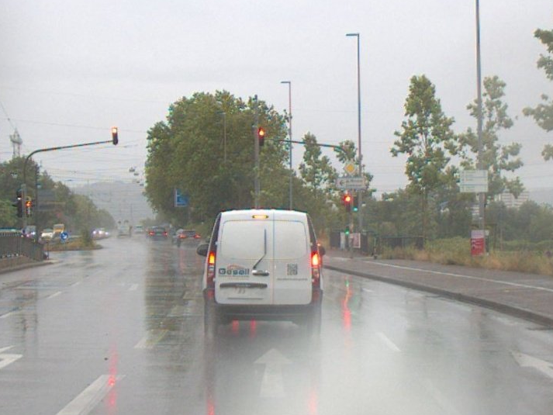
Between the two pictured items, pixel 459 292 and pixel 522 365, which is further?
pixel 459 292

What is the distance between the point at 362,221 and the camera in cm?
7310

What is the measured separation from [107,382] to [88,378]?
223mm

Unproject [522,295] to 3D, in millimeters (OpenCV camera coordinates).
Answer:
(5075, 1747, 25823)

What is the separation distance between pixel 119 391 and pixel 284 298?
6.44 m

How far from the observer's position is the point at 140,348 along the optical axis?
17.4 metres

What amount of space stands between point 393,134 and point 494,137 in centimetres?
1135

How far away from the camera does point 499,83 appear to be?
50108 millimetres

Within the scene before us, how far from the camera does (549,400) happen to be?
1144 cm

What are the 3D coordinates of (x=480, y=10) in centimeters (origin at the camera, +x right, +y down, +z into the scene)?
(725, -667, 4460)

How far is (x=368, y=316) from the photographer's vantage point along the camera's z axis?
66617mm

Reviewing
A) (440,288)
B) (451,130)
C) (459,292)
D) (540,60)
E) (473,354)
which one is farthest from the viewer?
(451,130)

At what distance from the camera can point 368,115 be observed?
66.4m

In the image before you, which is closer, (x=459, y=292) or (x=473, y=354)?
(x=459, y=292)

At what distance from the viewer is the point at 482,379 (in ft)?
145

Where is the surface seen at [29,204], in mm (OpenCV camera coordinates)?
(-12818, -137, 65079)

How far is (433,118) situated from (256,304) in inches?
1740

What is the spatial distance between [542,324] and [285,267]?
4.98 metres

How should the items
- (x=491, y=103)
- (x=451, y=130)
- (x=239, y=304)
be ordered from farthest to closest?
(x=451, y=130) > (x=491, y=103) > (x=239, y=304)

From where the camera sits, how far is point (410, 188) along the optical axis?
199 feet

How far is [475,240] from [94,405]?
34.8 metres

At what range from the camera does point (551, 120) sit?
3549 cm
